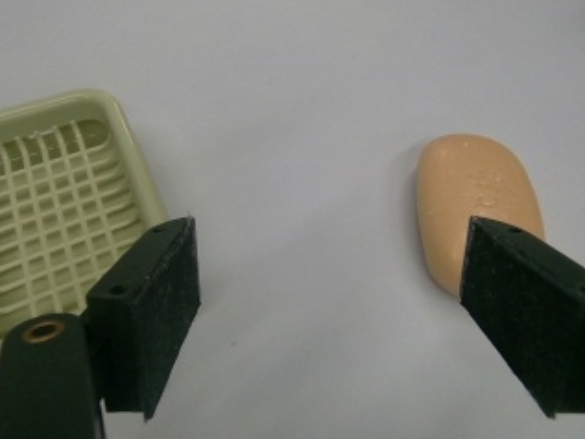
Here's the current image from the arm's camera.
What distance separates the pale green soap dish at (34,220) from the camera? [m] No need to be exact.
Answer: I'd estimate 0.18 meters.
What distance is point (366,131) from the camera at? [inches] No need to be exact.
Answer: Roughly 9 inches.
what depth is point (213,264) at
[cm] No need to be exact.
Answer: That's 19 centimeters.
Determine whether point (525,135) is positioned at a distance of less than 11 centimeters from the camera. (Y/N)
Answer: N.
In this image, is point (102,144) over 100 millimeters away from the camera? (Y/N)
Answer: Y.
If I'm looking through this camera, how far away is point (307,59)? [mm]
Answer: Approximately 266 millimeters.
